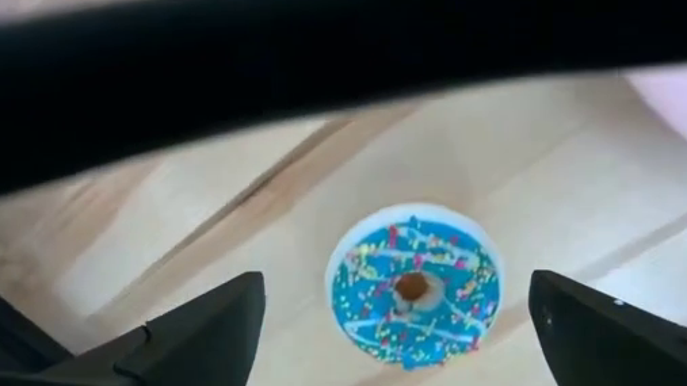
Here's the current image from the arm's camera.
Q1. Which is nearer to the camera, would you say: the surface at [184, 374] or the surface at [156, 236]? Answer in a sentence.
A1. Comparing the surface at [184, 374] with the surface at [156, 236], the nearer to the camera is the surface at [184, 374].

Q2. What's the 3D distance the surface at [495, 83] to the surface at [90, 282] (centimetres)? Roughly is fine. Answer in a sentence.
A2. The estimated distance from the surface at [90, 282] to the surface at [495, 83] is 16 centimeters.

Q3. depth from camera for the surface at [630, 382]
In centimetres, please. Roughly is fine. Answer in a sentence.
A3. The image puts the surface at [630, 382] at a depth of 7 centimeters.

